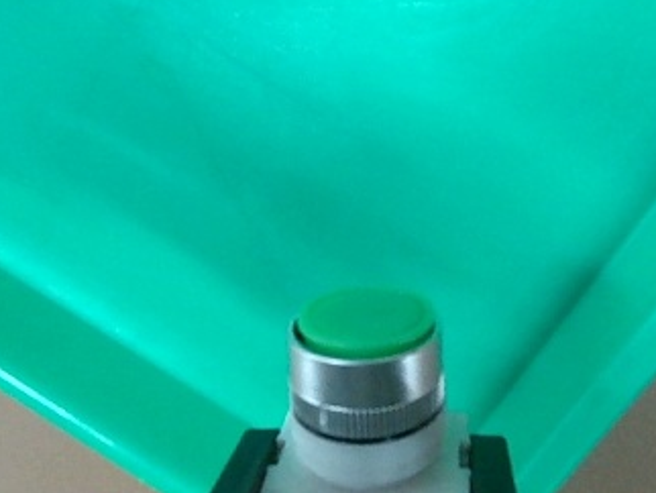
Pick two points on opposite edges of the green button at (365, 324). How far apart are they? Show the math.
Physical size ≈ 2.3 cm
Endpoints: (298, 324), (434, 324)
Size in the image = 434 - 298 = 136 px
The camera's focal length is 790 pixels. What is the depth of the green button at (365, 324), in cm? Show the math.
Distance from the camera = focal length * physical size / size in the image = 790 * 2.3 / 136 = 13.4 cm
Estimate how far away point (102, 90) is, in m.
0.226
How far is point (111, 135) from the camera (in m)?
0.231
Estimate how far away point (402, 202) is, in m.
0.217
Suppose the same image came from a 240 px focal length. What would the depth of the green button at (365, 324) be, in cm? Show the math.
Distance from the camera = focal length * physical size / size in the image = 240 * 2.3 / 136 = 4.1 cm
